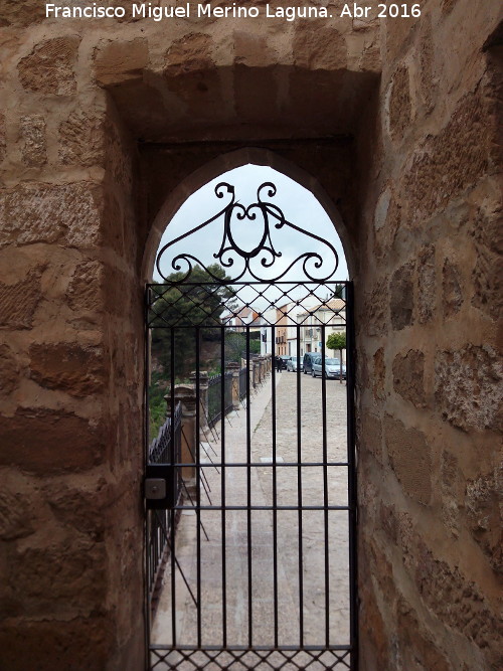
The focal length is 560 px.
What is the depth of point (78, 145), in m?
2.08
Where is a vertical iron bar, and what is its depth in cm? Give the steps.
Location: (274, 498)
Edges: (274, 329), (277, 646)
Span in the image = sqrt((277 - 274)^2 + (646 - 329)^2) = 317 px
Actual span: about 143.6 cm
Depth = focal length * actual span / span in the image = 560 * 143.6 / 317 = 253.7 cm
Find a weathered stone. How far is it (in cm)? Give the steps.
Location: (448, 161)
Edges: (408, 223), (483, 102)
Span in the image = sqrt((483 - 408)^2 + (223 - 102)^2) = 142 px
Actual span: about 40.4 cm
Depth = focal length * actual span / span in the image = 560 * 40.4 / 142 = 159.3 cm
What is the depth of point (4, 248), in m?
2.07
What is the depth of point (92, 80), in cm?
208.5
